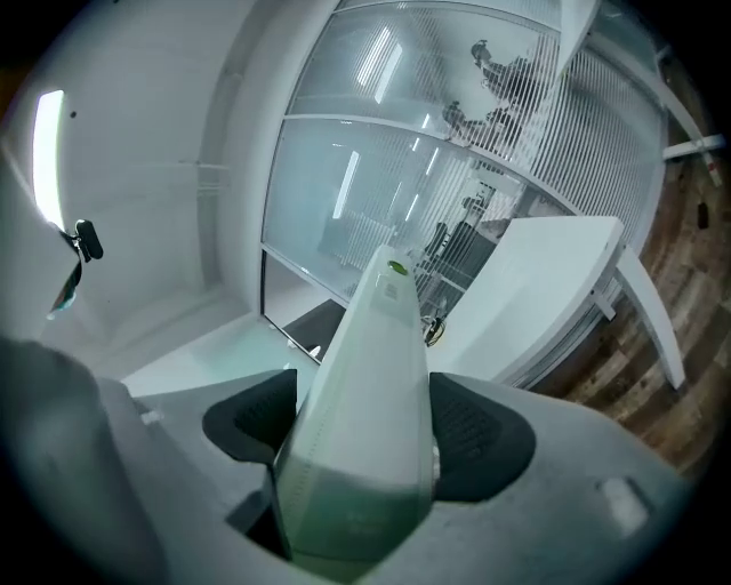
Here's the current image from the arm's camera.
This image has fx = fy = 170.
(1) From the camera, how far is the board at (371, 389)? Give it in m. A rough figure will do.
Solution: 0.07 m.
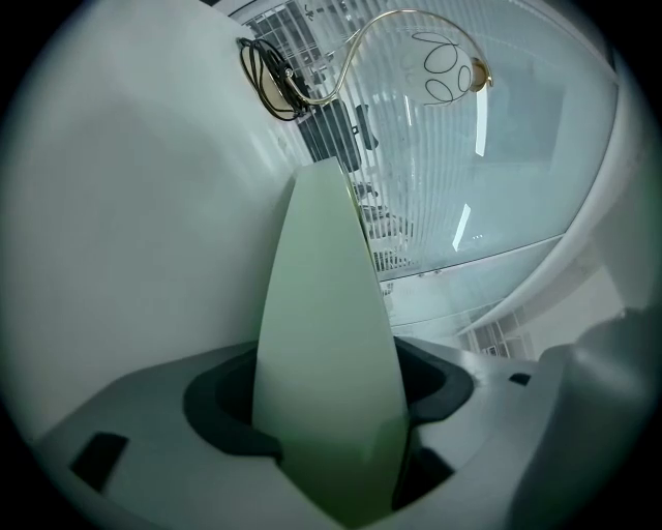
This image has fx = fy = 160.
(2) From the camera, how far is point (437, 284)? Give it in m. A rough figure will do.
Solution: 0.84 m.
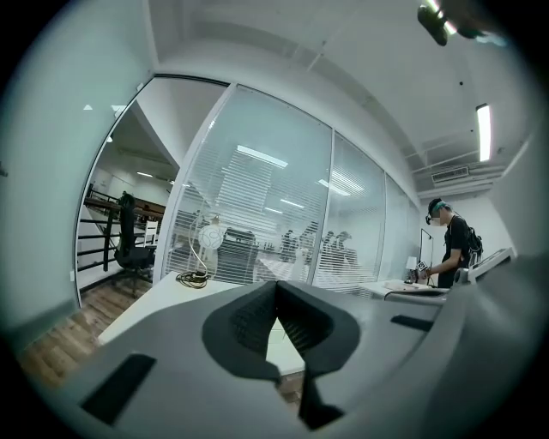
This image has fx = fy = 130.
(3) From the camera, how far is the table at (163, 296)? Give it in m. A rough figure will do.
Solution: 0.36 m.
